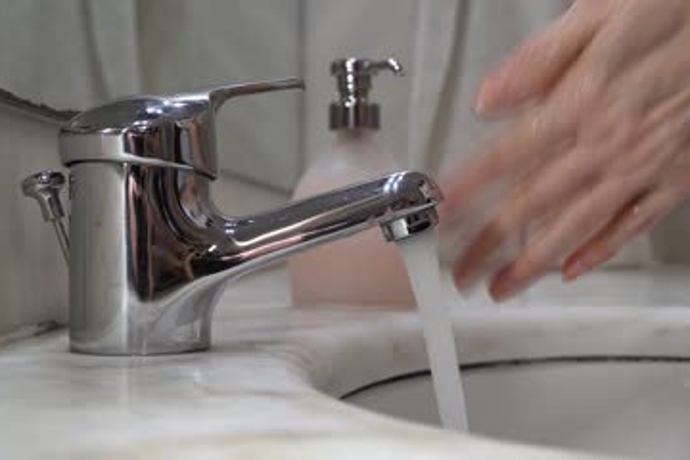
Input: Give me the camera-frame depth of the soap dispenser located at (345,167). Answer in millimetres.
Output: Looks like 956mm.
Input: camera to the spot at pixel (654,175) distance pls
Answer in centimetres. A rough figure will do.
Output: Roughly 80cm from the viewpoint.
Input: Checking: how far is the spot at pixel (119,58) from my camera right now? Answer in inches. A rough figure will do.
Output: Around 35in.
